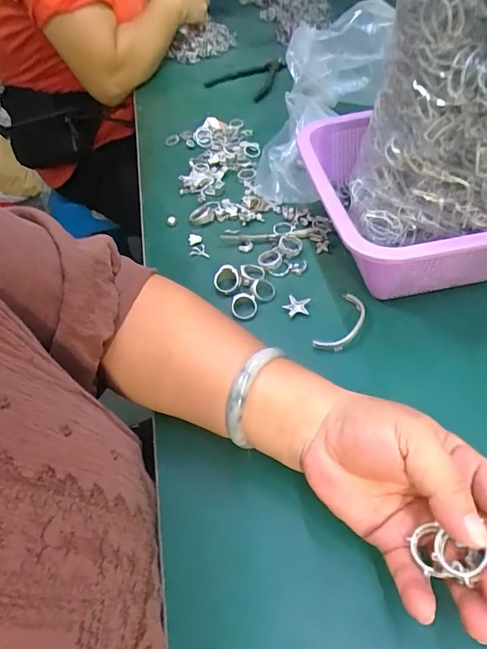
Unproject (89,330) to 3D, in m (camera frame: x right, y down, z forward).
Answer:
(-0.096, 0.004, 0.277)

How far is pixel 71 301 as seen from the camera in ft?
0.882

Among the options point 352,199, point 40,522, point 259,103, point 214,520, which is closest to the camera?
point 40,522

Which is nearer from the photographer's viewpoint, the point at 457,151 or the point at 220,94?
the point at 457,151

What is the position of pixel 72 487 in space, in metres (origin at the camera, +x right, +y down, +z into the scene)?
(-0.078, 0.075, 0.201)

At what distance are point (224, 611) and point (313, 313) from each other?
233 millimetres

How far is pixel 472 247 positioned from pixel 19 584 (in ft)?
1.069

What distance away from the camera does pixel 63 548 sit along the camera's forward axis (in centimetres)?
18.6

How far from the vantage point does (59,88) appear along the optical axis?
2.641 ft

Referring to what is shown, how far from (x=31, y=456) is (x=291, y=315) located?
0.816ft

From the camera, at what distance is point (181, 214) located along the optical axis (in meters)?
0.499

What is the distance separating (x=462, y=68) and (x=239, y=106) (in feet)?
1.587

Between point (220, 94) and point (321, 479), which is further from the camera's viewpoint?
point (220, 94)

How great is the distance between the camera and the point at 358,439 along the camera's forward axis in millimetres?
226

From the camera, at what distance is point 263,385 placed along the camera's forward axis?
0.886ft

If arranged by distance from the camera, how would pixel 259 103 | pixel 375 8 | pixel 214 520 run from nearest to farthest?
pixel 214 520 → pixel 375 8 → pixel 259 103

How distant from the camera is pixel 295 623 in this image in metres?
0.249

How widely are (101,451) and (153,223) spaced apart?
1.078ft

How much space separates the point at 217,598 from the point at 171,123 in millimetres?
616

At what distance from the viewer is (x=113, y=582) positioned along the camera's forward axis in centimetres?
20.1

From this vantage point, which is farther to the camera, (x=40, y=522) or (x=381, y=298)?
(x=381, y=298)

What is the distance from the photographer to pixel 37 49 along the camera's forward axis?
74.6cm

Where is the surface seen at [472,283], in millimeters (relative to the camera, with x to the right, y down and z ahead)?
(201, -36, 388)
